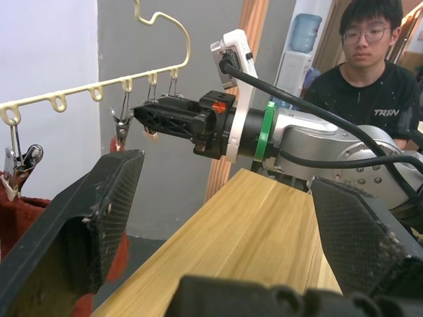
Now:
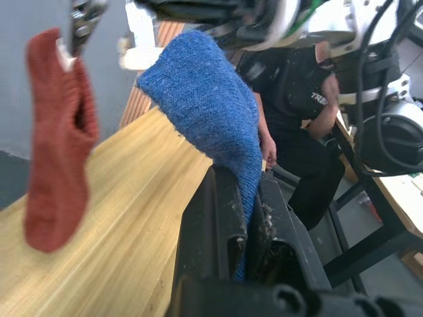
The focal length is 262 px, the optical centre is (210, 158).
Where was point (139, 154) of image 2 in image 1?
[222, 222]
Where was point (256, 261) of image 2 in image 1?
on the gripper
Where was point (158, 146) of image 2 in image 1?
[239, 212]
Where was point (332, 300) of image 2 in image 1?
on the gripper
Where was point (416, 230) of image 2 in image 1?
out of view
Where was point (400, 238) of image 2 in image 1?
out of view
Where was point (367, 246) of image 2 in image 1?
out of view
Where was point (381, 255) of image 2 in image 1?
out of view
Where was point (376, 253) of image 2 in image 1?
out of view
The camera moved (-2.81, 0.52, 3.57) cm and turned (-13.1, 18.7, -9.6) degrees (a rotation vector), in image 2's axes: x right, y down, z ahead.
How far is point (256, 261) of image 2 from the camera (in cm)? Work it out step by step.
Match in image 1: it moves with the camera, so can't triangulate
Depth by eye ≈ 6.6 cm
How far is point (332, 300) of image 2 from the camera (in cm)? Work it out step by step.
Match in image 1: it moves with the camera, so can't triangulate
Depth by eye ≈ 5.1 cm
